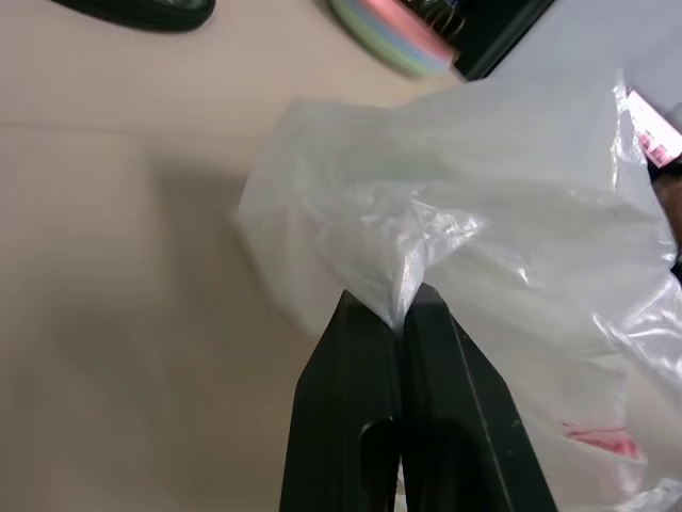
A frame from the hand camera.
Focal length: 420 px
Q: How far is point (428, 214) from where the picture was taken? (in mm) Number only.
A: 92
Q: How far is point (358, 305) from where the picture was taken? (in mm) Number only.
A: 75
Q: How far is point (375, 65) from where the picture was taken? (in mm) Number only.
A: 473
